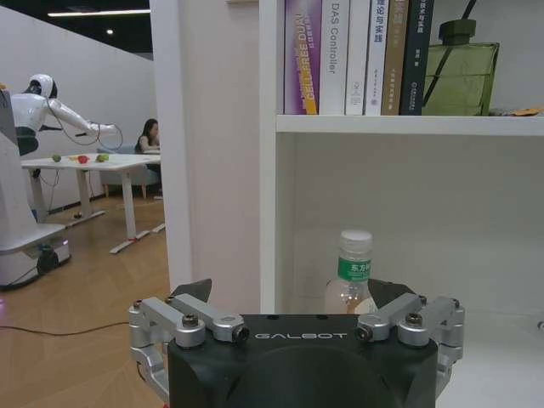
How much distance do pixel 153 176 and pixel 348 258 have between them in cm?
486.6

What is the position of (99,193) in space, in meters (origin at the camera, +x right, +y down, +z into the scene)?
(-2.462, -0.217, 4.722)

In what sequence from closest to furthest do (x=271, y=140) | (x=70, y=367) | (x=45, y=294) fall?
(x=271, y=140), (x=70, y=367), (x=45, y=294)

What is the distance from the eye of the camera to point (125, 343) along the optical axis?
163.5 centimetres

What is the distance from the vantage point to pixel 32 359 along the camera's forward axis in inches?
61.94

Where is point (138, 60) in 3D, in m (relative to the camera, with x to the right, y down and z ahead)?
(-2.229, -2.469, 5.544)

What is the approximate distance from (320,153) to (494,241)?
34.1cm

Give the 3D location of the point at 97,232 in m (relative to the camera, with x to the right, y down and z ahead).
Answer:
(-1.770, 0.241, 3.363)

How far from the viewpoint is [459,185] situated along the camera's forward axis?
56.8 centimetres

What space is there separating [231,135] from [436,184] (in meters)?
0.374

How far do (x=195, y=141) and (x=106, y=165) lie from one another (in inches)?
104.87

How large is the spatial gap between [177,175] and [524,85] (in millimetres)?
609

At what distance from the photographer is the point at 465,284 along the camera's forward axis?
1.994ft

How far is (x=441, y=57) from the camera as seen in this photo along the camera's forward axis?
0.418 metres

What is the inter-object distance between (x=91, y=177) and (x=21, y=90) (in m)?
1.291

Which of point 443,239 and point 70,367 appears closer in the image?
point 443,239

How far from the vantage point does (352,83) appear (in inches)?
15.22

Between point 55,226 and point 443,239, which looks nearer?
point 443,239

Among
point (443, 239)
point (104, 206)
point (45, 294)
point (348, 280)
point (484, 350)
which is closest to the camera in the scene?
point (348, 280)

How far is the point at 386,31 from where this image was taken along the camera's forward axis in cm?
36.6

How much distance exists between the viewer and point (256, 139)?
24.19 inches

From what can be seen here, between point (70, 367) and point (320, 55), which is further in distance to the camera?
point (70, 367)

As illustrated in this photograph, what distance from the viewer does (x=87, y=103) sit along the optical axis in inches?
177.32
